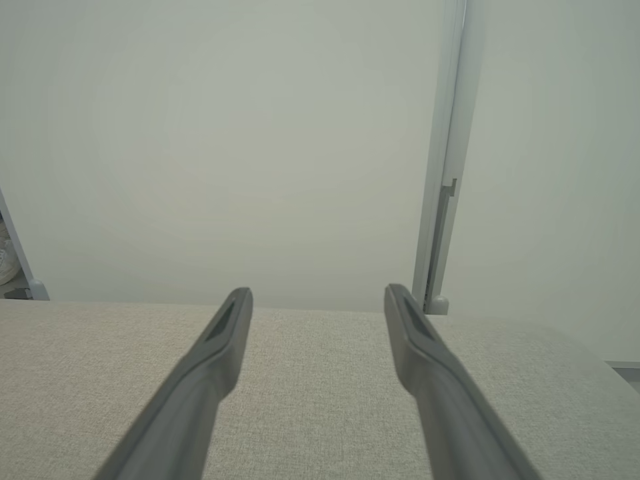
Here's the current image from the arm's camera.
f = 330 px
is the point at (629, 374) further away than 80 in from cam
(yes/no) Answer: No
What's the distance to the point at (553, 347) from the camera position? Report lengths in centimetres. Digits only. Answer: 40.2
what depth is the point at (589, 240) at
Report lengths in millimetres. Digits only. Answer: 660
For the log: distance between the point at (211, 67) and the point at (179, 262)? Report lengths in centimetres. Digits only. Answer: 40.9
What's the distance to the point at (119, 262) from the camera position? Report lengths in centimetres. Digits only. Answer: 73.8
